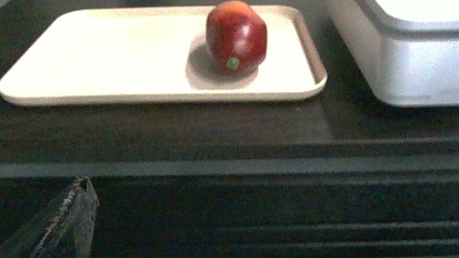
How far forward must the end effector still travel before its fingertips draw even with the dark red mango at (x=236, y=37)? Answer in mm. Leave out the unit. 301
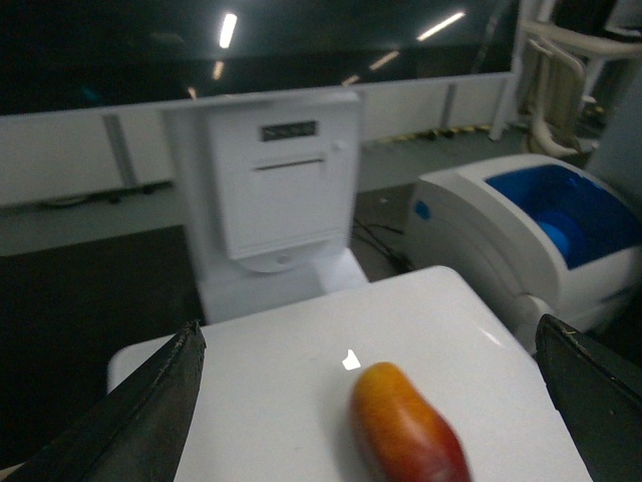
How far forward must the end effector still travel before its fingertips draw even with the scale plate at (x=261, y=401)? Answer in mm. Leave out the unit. 137
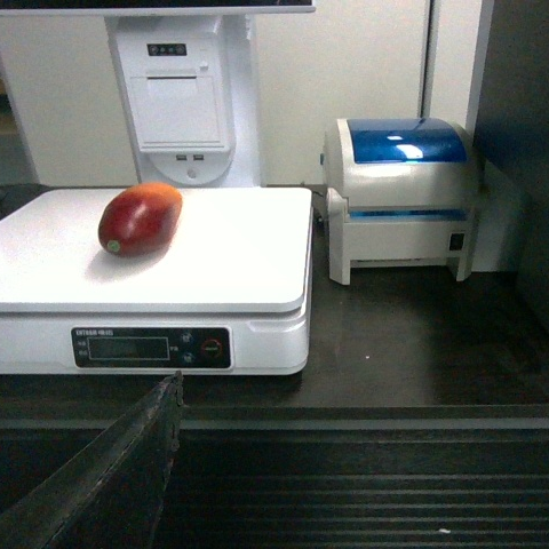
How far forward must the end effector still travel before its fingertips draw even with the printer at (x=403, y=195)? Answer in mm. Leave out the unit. 412
